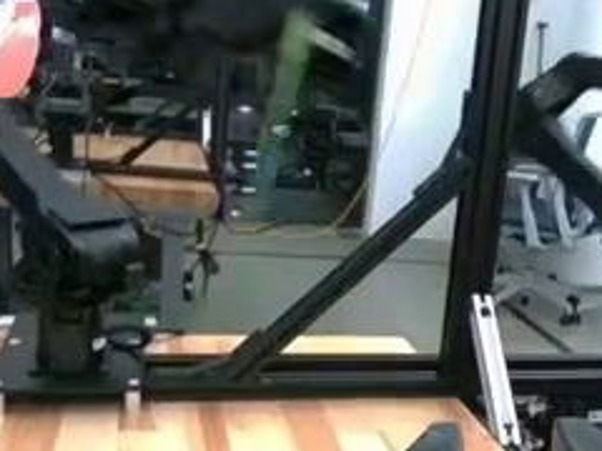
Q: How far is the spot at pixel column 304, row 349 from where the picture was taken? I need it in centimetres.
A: 85.4
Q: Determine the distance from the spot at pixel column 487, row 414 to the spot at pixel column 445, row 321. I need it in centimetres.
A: 10.6
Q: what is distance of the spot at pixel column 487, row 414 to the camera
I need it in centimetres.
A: 72.2
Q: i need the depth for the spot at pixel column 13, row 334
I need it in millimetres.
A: 809
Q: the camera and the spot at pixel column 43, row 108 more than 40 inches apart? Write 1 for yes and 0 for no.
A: 1
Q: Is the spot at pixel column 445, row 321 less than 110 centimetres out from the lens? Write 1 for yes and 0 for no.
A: 1
